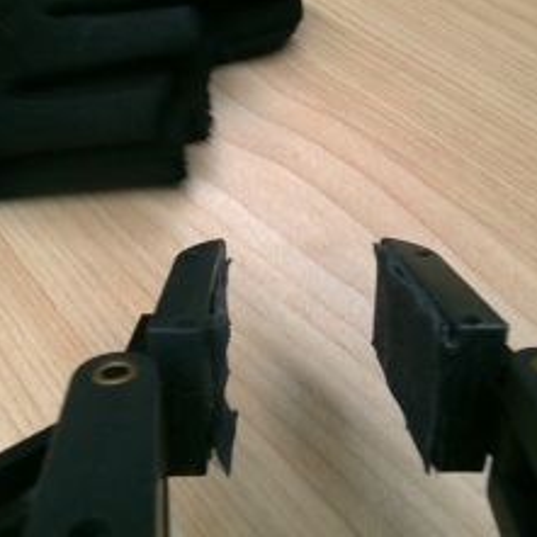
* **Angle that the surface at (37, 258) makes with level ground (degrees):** 0°
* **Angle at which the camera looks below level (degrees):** 64°
